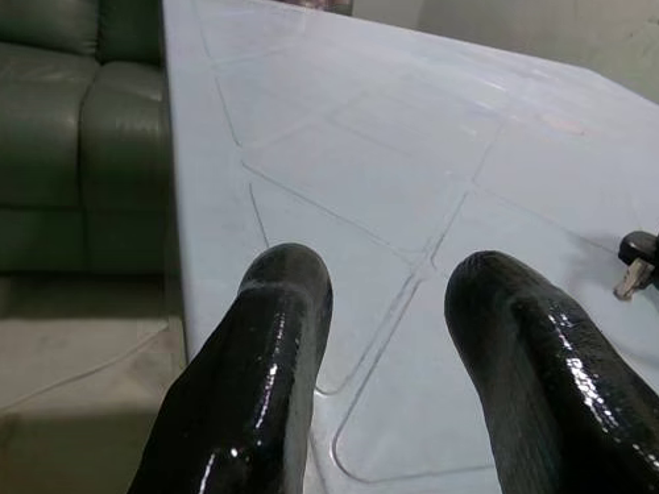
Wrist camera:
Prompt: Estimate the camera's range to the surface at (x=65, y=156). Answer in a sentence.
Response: It's 93.1 cm away.

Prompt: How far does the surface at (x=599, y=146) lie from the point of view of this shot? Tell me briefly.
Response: About 49.1 cm from the camera.

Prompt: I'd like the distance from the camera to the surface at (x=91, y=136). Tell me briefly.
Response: Depth: 93.8 cm.

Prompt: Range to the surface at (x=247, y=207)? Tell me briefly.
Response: Looks like 24.4 cm.

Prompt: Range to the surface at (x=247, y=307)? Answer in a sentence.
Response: That's 7.6 cm.

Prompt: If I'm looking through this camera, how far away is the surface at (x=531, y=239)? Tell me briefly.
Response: Looks like 28.2 cm.

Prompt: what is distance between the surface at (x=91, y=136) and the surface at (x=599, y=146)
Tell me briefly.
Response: Estimated: 80.6 cm.

